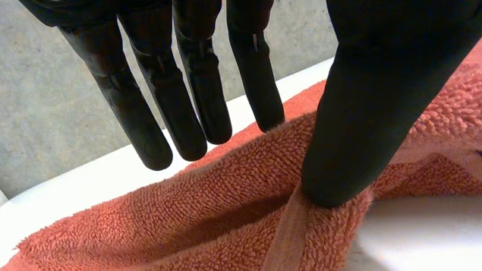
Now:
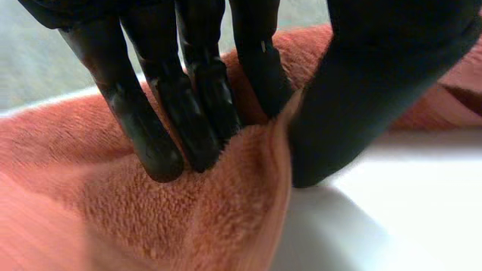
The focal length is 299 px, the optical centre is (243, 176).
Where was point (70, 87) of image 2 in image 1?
[95, 154]
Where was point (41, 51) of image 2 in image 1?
[67, 125]
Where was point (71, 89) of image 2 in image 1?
[96, 155]
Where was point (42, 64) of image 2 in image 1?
[69, 137]
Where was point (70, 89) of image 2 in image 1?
[95, 155]
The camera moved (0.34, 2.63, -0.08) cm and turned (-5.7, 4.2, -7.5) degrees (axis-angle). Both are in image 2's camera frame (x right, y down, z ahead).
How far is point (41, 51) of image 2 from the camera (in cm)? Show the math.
Match in image 1: (67, 125)
Lens distortion: small
Without the rotation = (67, 125) rotated by (5.7, -4.2, 7.5) degrees = (42, 65)
Disparity in y = 65 − 51 = 14 px
Pixels from centre = 65 − 176 = -111 px
Depth = (focal length × move down − pixels from centre × move ahead) / disparity = (299 × 2.63 − (-111) × (-0.08)) / 14 = (786.37 − 8.88) / 14 = 777.49 / 14 = 55.5 cm
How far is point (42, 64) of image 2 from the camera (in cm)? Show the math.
Match in image 1: (69, 137)
Lens distortion: small
Without the rotation = (69, 137) rotated by (5.7, -4.2, 7.5) degrees = (43, 78)
Disparity in y = 78 − 64 = 14 px
Pixels from centre = 78 − 176 = -98 px
Depth = (focal length × move down − pixels from centre × move ahead) / disparity = (299 × 2.63 − (-98) × (-0.08)) / 14 = (786.37 − 7.84) / 14 = 778.53 / 14 = 55.6 cm
